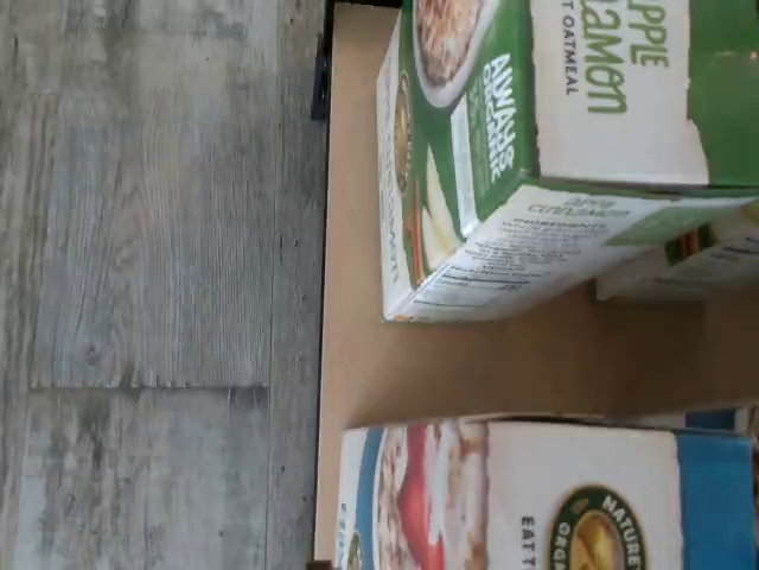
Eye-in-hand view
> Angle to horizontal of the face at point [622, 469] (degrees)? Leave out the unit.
5
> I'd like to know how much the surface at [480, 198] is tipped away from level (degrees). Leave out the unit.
89
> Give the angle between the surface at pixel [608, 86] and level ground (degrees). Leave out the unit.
4
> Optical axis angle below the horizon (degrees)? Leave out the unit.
76
